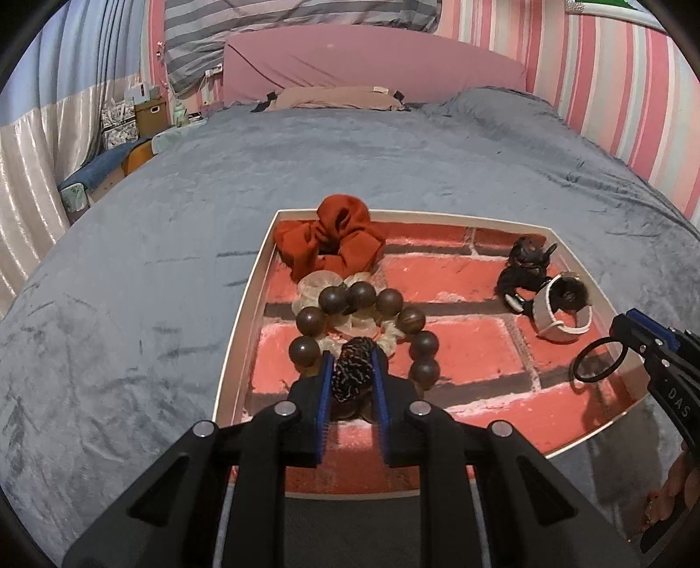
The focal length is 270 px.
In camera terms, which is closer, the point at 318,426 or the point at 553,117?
the point at 318,426

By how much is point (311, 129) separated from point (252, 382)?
72.1 cm

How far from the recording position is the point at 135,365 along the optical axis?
15.2 cm

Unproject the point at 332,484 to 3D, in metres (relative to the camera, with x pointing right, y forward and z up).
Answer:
(-0.010, 0.115, -0.105)

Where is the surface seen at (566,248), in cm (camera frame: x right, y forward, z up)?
(25.3, 24.1, 4.5)

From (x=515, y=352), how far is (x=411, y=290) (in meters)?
0.102

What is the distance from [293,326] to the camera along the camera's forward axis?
192 mm

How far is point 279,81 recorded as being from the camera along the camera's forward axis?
47.46 inches

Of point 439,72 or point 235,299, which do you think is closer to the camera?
point 235,299

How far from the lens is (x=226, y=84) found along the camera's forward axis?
1.171 m

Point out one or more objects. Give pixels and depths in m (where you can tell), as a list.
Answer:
- dark patterned hair tie (352, 372)
- shallow white-rimmed tray (245, 306): 0.165 m
- sheer scrunchie (316, 283): 0.191 m
- rust-red scrunchie (332, 237): 0.222 m
- brown bead bracelet (362, 299)

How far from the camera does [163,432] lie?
12.2cm

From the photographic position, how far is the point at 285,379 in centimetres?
16.2

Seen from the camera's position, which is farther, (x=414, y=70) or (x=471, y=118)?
(x=414, y=70)

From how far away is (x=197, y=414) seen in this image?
0.136 m

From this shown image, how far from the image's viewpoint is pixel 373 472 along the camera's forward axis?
121 millimetres

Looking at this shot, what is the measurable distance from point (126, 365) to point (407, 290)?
0.245 m

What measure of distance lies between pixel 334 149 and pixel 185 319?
1.526ft
